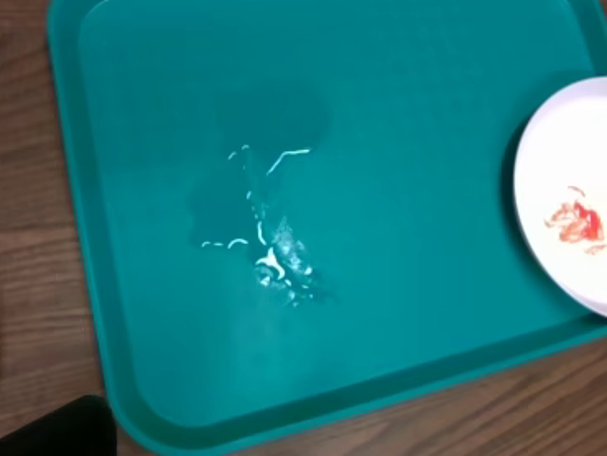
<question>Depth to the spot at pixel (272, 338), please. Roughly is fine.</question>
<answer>Approximately 325 mm.</answer>
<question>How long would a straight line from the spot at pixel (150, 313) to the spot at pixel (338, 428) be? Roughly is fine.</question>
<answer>I get 130 mm.</answer>
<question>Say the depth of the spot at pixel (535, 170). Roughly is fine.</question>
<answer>That's 374 mm.</answer>
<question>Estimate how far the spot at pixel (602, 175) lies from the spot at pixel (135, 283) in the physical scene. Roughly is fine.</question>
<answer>About 339 mm, straight-line.</answer>
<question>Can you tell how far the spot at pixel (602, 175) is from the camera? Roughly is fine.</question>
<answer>I'd estimate 386 mm.</answer>
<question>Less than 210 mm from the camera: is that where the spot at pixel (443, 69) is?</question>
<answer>no</answer>
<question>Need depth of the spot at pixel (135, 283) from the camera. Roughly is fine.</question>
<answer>That's 320 mm.</answer>
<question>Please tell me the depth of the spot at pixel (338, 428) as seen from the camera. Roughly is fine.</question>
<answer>Looks like 321 mm.</answer>
